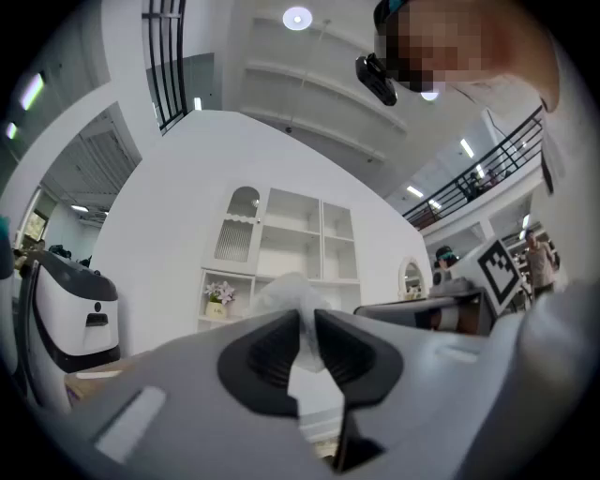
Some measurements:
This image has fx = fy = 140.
Query: Please report the distance between the lens and the point at column 428, row 178. (Unit: feet)
Result: I'd estimate 13.6 feet.
Query: Estimate the true distance between the point at column 335, row 166 and the point at column 428, row 178. (Unit: feet)
Result: Around 17.0 feet, point to point.
Query: Where along the depth axis is the point at column 218, row 166, counting from the camera in feet?
Result: Around 3.9 feet.
